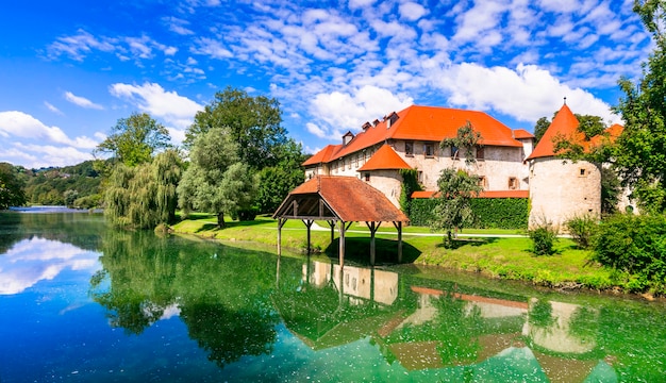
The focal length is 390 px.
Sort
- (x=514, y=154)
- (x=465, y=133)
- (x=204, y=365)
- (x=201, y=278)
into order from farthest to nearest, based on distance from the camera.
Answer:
1. (x=514, y=154)
2. (x=465, y=133)
3. (x=201, y=278)
4. (x=204, y=365)

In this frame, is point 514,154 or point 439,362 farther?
point 514,154

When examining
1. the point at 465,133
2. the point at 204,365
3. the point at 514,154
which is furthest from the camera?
the point at 514,154

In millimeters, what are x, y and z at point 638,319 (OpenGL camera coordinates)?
(10059, -4216, -12711)

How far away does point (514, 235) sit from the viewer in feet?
82.0

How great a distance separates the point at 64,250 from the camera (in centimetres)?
2734

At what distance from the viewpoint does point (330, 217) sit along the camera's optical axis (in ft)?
67.8

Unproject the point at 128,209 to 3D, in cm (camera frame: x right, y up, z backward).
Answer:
(-2166, -186, -4088)

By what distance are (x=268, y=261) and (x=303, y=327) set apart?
12.3 meters

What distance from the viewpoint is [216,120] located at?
51.1 meters

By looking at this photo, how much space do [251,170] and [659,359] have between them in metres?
36.8

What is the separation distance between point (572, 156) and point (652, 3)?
304 inches

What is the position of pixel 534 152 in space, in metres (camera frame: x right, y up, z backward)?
(14.37, 2.77, -27.55)

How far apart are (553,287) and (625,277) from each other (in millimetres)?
2610

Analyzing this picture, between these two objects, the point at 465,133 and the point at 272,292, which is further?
the point at 465,133

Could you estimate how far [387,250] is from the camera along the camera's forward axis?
78.6 ft

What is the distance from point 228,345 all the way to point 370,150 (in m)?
31.2

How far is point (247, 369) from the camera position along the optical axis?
8.73 meters

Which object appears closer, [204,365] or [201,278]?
[204,365]

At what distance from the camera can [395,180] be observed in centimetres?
3362

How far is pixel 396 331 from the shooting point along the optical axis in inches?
460

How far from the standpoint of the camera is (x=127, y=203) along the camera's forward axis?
135 feet

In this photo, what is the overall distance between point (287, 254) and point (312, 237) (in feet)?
10.9
